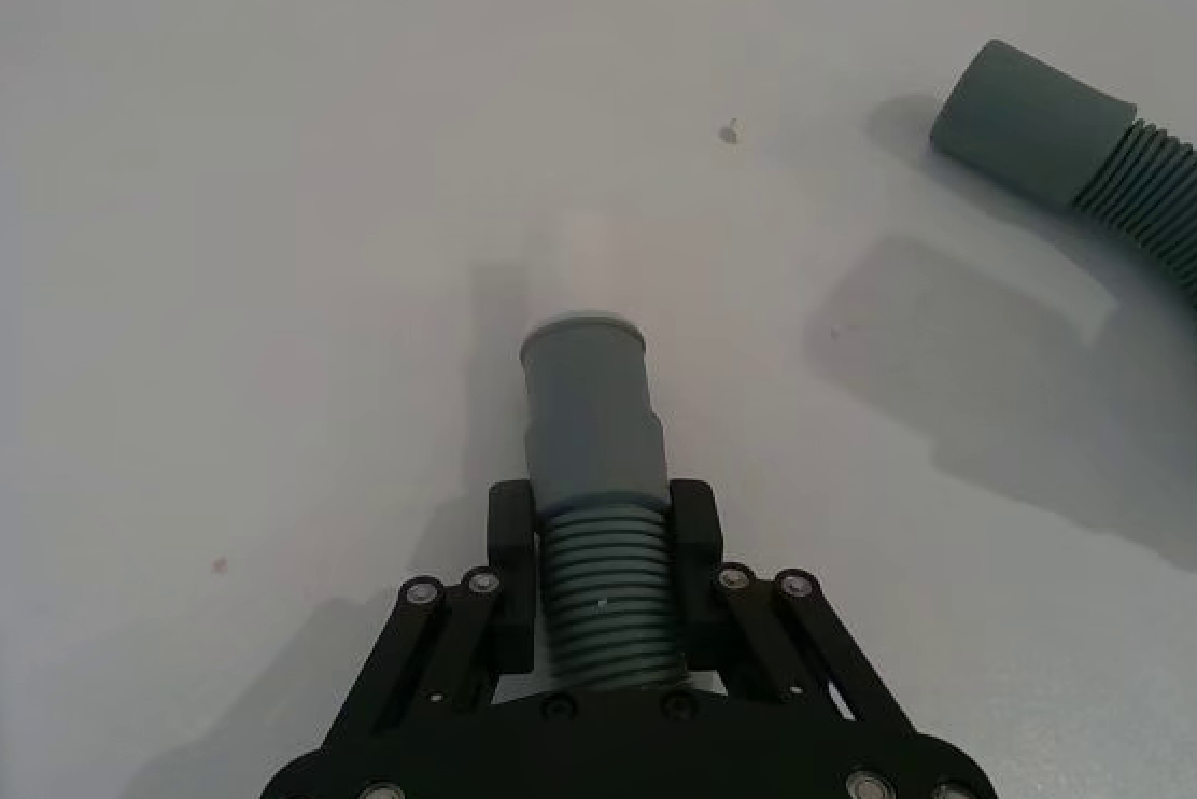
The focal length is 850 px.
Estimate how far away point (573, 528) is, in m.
0.15
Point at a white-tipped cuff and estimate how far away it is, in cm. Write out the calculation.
Location: (595, 412)
Endpoints: (528, 418), (650, 404)
Apparent size = √((650 - 528)² + (418 - 404)²) = 123 px
Actual size ≈ 2.4 cm
Depth = focal length × actual size / apparent size = 850 × 2.4 / 123 = 16.6 cm
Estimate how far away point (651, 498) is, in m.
0.16
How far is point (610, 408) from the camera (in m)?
0.16
